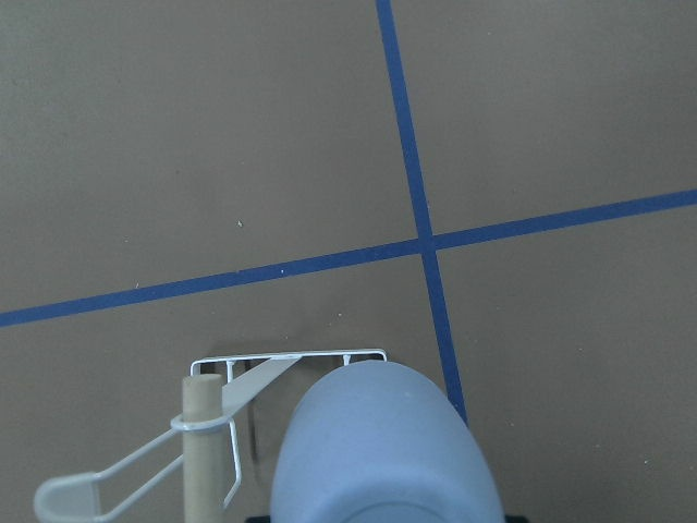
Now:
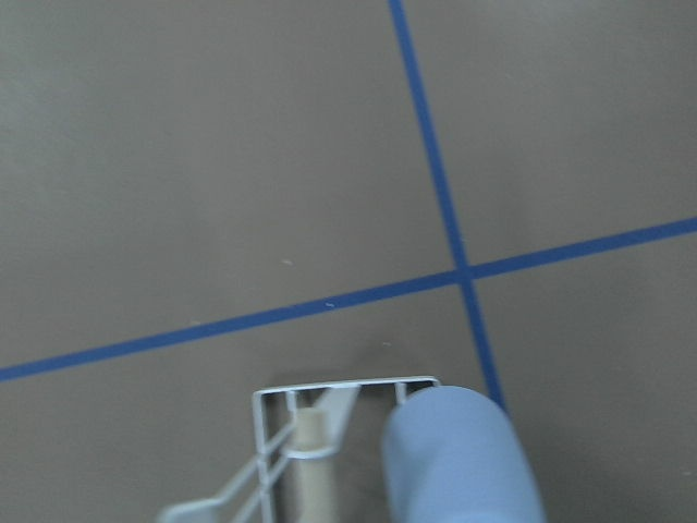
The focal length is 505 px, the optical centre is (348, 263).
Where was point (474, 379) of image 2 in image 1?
[428, 355]
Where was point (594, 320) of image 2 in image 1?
[563, 299]
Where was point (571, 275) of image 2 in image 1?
[541, 249]
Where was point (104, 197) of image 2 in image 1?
[40, 143]
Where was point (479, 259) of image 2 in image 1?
[445, 228]
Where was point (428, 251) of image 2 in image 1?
[389, 216]
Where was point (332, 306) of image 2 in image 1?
[283, 272]
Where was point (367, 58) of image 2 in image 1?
[334, 1]
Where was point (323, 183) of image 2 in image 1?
[280, 137]
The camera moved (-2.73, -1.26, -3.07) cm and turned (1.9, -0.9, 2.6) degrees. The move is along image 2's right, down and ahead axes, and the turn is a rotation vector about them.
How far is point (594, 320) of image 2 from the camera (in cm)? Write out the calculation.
Match in image 1: (563, 299)
Lens distortion: small
Without the rotation = (563, 299) rotated by (-1.9, 0.9, -2.6) degrees = (575, 306)
Parallax in x = 575 - 594 = -19 px
Pixels from centre = 575 - 348 = 227 px
Depth = (focal length * move right - pixels from centre * move ahead) / parallax = (505 * (-2.73) - 227 * (-3.07)) / (-19) = (-1378.65 - (-696.89)) / (-19) = -681.76 / (-19) = 35.9 cm
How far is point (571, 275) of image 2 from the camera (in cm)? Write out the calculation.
Match in image 1: (541, 249)
Lens distortion: small
Without the rotation = (541, 249) rotated by (-1.9, 0.9, -2.6) degrees = (550, 257)
Parallax in x = 550 - 571 = -21 px
Pixels from centre = 550 - 348 = 202 px
Depth = (focal length * move right - pixels from centre * move ahead) / parallax = (505 * (-2.73) - 202 * (-3.07)) / (-21) = (-1378.65 - (-620.14)) / (-21) = -758.51 / (-21) = 36.1 cm
